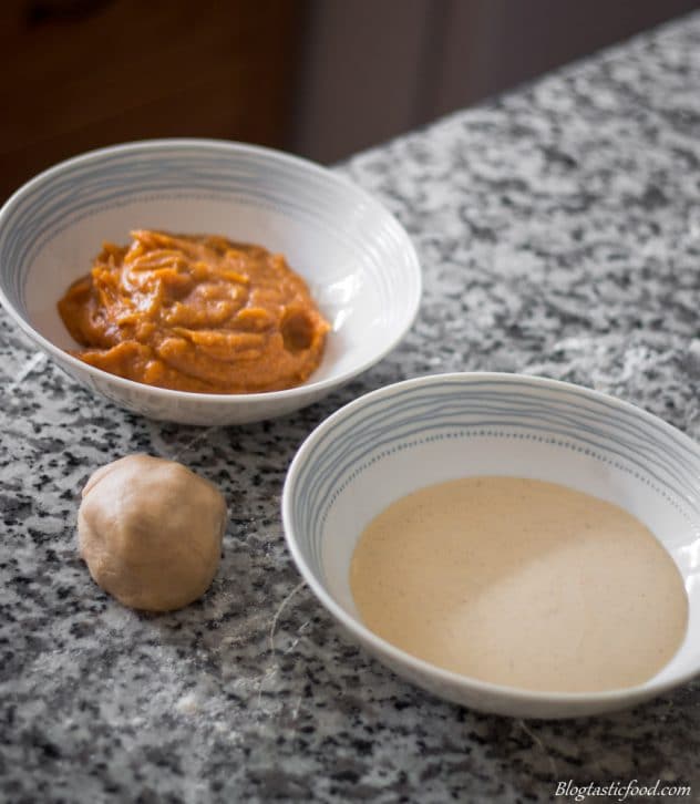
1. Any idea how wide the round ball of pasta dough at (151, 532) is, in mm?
About 73 millimetres
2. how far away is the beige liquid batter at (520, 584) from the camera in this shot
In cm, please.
About 77.7 centimetres
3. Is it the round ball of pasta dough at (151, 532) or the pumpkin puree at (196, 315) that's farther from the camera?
The pumpkin puree
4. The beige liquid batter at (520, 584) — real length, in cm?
About 15.6 centimetres
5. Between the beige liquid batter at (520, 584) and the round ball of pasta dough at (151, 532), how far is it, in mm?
About 171 millimetres
